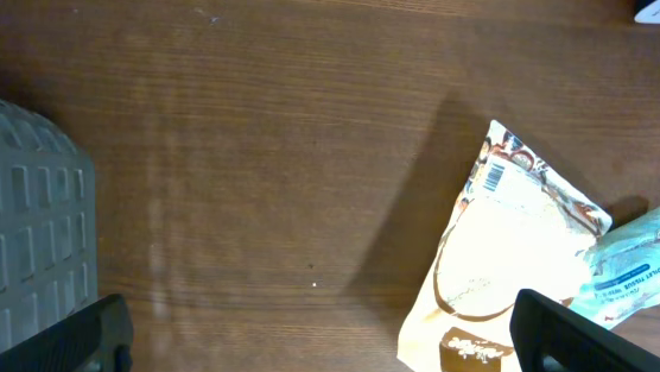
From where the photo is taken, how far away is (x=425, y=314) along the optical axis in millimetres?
312

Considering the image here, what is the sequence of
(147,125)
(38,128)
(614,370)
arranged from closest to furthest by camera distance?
(614,370)
(38,128)
(147,125)

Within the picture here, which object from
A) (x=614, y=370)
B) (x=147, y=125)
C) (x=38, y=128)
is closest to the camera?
(x=614, y=370)

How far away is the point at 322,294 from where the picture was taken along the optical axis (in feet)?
1.114

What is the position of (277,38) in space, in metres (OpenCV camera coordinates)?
(-0.045, -0.127, 0.327)

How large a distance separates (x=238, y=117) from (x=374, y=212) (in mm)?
144

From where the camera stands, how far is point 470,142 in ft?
1.137

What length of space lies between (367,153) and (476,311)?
0.160m

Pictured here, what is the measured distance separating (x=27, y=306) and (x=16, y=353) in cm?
19.4

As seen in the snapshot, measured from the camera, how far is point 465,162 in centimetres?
34.7

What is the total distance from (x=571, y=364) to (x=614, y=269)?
31.6 centimetres

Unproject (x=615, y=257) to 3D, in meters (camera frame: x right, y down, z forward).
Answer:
(0.241, 0.060, 0.326)

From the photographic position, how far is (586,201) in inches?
13.38

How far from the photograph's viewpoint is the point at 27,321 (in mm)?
214

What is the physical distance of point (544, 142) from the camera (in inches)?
13.89

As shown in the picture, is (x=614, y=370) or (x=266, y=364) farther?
(x=266, y=364)

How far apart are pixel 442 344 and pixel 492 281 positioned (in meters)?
0.067

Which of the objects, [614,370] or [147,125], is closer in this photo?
[614,370]

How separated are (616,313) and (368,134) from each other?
0.257m

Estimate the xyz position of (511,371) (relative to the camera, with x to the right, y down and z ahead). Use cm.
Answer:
(16.0, 16.3, 34.3)

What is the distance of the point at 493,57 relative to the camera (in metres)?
0.345

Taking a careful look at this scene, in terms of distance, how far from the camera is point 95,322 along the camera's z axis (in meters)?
0.080
